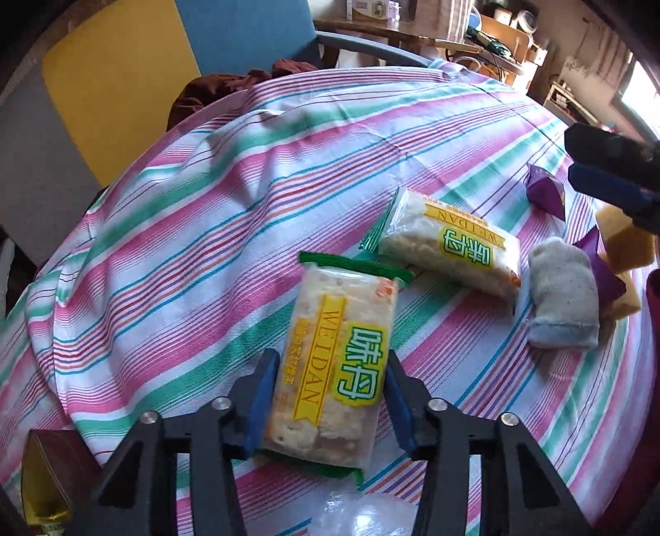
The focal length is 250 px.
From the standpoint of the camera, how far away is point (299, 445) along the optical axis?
88 mm

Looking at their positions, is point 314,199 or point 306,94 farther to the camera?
point 306,94

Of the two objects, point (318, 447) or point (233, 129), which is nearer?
point (318, 447)

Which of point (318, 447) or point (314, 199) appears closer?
point (318, 447)

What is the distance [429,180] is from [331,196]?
86 millimetres

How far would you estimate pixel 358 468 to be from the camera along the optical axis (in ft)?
0.274

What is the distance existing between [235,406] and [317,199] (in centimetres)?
14.3

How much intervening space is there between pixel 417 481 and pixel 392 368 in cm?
7.3

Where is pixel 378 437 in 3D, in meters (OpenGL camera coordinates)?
(0.026, -0.076, -0.112)

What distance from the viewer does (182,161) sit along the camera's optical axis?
179mm

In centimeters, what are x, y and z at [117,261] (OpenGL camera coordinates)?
(-16.5, 2.1, -14.7)

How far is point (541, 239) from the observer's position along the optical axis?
16.3 centimetres

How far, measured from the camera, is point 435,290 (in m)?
0.145

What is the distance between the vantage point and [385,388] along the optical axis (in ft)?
0.320

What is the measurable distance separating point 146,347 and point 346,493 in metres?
0.144

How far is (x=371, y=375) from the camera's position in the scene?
99 mm

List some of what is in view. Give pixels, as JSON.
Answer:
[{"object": "rolled grey sock", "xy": [562, 303]}, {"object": "crumpled clear plastic bag", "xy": [363, 515]}]

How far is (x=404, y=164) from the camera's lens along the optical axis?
7.47 inches
